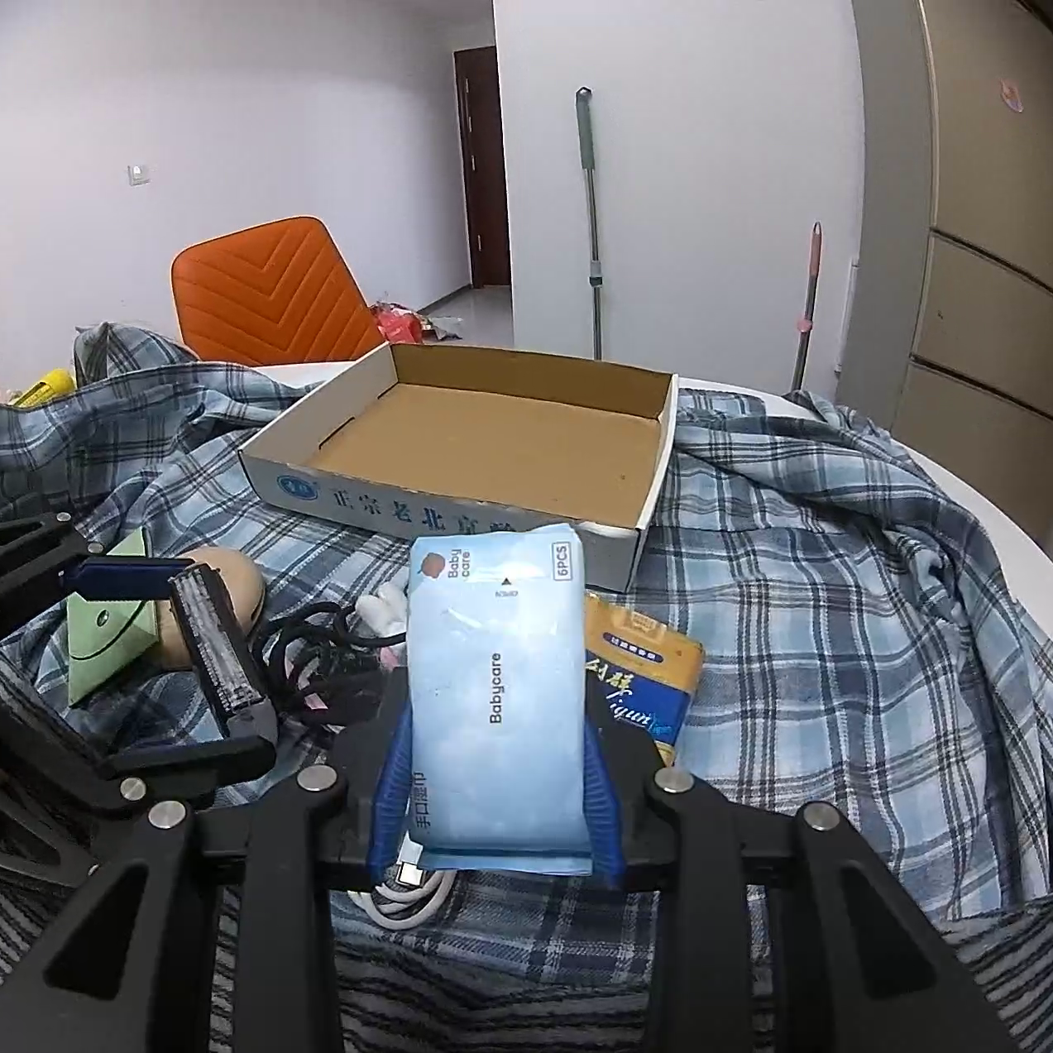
Find the distance between the cardboard box near (432, 438) and the camera. Tell me briefly. -> 35 centimetres from the camera.
Would you mind estimating how wide the light blue Babycare wipes pack near (496, 648) is? Tell me briefly. -> Looks like 4 centimetres.
Which is farther out, the blue plaid cloth near (873, 673) or the light blue Babycare wipes pack near (496, 648)? Tell me briefly. -> The blue plaid cloth, by depth.
